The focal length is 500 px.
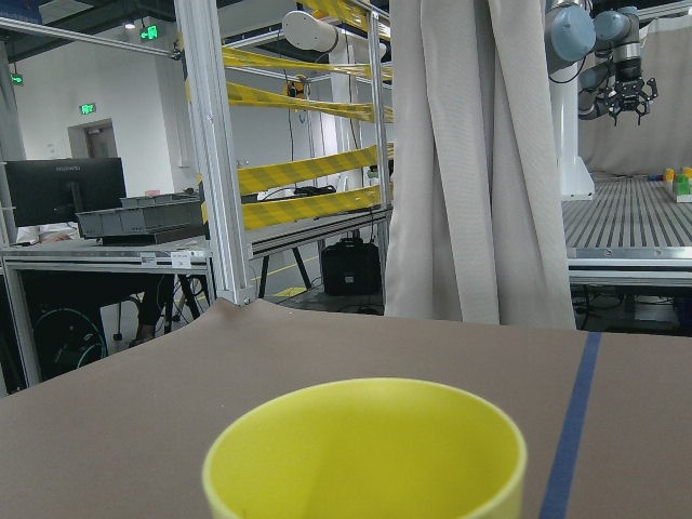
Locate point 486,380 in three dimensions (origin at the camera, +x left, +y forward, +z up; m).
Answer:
(-0.099, 0.359, -0.084)

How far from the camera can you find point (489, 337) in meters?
0.441

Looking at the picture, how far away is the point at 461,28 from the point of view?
93.7 centimetres

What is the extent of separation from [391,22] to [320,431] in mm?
1016

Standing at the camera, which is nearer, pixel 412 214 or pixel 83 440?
pixel 83 440

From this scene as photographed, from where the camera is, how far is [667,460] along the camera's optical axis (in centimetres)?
24.9

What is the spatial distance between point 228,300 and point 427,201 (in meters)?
0.552

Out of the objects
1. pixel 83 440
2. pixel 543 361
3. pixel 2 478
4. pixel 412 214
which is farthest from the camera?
pixel 412 214

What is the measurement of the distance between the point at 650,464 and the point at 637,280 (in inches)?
30.90

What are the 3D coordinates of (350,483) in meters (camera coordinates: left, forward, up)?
(-0.001, 0.162, -0.071)

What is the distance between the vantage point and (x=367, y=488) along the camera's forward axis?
0.532 ft

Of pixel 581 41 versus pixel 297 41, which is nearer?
pixel 581 41

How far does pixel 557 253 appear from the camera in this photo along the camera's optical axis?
2.985ft

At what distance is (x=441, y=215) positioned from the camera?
1.021 metres

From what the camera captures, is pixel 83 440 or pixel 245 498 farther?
pixel 83 440

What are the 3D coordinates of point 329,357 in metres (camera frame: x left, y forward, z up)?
(0.015, 0.427, -0.081)

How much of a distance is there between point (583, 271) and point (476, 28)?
1.658 feet

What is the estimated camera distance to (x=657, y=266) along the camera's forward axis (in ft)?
2.983

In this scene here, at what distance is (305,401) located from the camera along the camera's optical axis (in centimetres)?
15.5

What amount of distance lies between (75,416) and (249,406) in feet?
0.413

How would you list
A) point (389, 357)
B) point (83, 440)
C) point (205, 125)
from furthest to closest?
point (205, 125)
point (389, 357)
point (83, 440)

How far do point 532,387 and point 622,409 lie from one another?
0.055 metres

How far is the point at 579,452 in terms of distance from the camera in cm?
26.2
